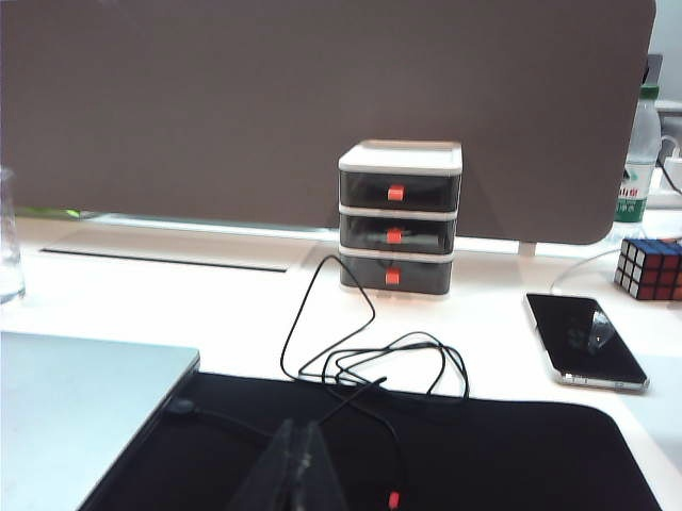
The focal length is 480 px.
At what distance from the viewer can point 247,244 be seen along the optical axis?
0.73m

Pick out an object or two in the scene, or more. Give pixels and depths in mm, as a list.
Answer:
- cube puzzle (650, 269): 554 mm
- phone (585, 336): 472 mm

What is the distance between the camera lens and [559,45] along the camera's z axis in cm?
58.6

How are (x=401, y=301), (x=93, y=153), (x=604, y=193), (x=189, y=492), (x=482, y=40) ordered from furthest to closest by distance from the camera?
(x=93, y=153), (x=604, y=193), (x=482, y=40), (x=401, y=301), (x=189, y=492)

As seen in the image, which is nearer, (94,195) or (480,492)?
(480,492)

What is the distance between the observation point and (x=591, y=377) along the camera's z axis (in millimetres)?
413

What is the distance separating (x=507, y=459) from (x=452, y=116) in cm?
44.4

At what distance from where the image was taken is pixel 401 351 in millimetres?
463

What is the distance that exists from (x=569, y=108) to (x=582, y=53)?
0.208 ft

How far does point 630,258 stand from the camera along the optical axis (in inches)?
22.83

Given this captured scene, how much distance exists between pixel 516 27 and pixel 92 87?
59.7cm

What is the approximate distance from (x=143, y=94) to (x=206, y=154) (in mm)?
122

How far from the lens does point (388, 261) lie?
1.842 ft

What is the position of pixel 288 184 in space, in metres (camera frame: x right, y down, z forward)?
(-0.087, -0.103, 0.718)

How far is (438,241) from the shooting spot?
1.783ft

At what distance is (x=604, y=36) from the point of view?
0.57 meters

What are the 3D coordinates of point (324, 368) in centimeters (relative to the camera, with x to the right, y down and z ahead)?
(-2.0, 10.2, 43.0)

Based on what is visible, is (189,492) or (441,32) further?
(441,32)
